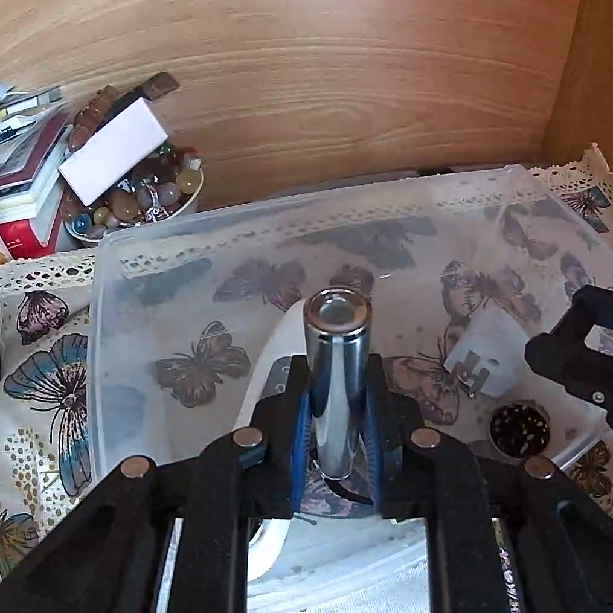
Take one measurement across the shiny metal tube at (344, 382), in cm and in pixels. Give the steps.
True span ≈ 1.4 cm
Edges: (311, 382), (365, 382)
Span in the image = 365 − 311 = 54 px
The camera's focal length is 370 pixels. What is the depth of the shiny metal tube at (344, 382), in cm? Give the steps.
Depth = focal length × true span ÷ span in the image = 370 × 1.4 ÷ 54 = 9.6 cm
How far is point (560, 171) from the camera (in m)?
0.343
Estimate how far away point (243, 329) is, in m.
0.204
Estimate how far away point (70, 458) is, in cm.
13.2
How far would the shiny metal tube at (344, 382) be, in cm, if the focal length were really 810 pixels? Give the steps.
Depth = focal length × true span ÷ span in the image = 810 × 1.4 ÷ 54 = 21.0 cm
